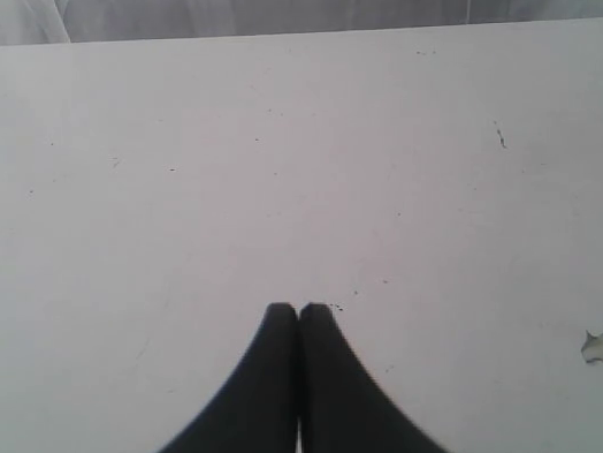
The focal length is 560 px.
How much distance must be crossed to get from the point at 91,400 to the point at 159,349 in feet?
0.138

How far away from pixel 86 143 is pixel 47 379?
10.11 inches

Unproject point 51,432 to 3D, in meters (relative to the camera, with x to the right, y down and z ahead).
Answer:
(-0.123, 0.101, 0.286)

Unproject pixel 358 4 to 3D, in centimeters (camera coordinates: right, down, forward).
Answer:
(7.5, -29.2, 73.2)

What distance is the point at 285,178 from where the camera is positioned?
443 millimetres

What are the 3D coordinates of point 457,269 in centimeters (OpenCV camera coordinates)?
(9.6, 2.6, 35.6)

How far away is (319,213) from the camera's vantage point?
40.7cm

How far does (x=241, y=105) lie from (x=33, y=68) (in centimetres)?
28.3

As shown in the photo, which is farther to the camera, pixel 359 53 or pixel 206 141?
pixel 359 53

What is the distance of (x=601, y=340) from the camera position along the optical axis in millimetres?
308

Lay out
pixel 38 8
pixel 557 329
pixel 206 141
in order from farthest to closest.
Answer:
pixel 38 8
pixel 206 141
pixel 557 329

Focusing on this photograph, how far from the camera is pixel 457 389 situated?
29.2cm

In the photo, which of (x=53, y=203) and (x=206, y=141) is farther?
(x=206, y=141)

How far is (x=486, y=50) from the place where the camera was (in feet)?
1.983

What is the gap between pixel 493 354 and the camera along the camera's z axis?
1.004 feet

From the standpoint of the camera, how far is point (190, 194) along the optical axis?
0.435 m

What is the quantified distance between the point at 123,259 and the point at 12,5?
1.779ft

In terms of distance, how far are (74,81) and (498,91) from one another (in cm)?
44.5

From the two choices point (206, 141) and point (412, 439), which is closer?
point (412, 439)

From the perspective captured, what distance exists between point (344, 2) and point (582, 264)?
507 millimetres

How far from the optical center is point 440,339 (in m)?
0.315

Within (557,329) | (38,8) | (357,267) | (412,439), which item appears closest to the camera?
(412,439)

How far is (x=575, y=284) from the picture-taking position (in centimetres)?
34.0
